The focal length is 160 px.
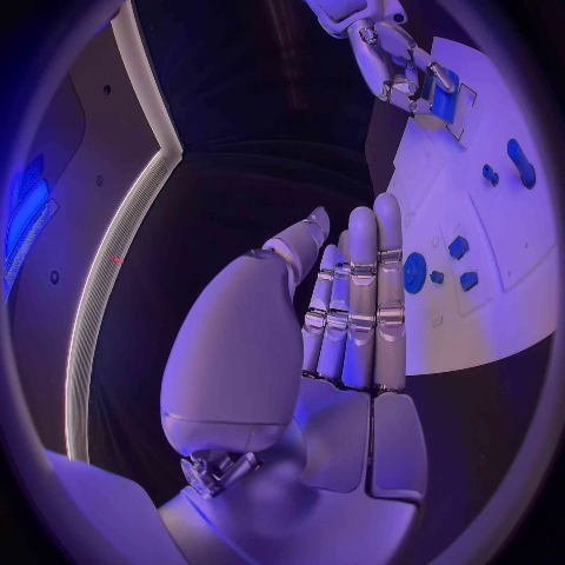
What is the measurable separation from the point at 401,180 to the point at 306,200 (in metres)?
0.560

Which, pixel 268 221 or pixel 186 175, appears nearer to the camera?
pixel 268 221

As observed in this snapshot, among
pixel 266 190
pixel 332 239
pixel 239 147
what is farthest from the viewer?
pixel 239 147

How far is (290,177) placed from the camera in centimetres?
85.9

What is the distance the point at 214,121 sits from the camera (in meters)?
1.032

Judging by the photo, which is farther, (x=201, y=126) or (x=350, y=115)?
(x=201, y=126)

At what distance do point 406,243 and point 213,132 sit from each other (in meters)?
1.589

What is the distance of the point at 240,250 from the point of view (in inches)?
29.73

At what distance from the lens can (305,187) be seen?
816mm

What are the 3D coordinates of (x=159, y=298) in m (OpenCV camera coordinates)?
(-0.729, 0.075, 0.761)

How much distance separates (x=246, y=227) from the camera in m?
0.793

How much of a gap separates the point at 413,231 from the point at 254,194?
2.672ft

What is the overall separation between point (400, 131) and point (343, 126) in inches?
28.01

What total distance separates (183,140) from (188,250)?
1268 millimetres

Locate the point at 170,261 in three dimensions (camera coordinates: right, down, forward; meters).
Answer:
(-0.699, -0.100, 0.825)

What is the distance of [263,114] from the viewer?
90.2cm

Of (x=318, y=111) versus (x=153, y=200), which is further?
(x=153, y=200)

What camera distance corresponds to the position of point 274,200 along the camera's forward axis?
0.819 meters

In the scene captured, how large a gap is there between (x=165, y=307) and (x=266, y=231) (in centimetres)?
65.5

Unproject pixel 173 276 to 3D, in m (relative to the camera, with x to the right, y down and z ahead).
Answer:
(-0.638, -0.029, 0.789)

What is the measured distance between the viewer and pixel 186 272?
77.9cm

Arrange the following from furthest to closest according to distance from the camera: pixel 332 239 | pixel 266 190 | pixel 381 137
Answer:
pixel 266 190 > pixel 332 239 > pixel 381 137

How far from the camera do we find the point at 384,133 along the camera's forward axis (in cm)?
37.0
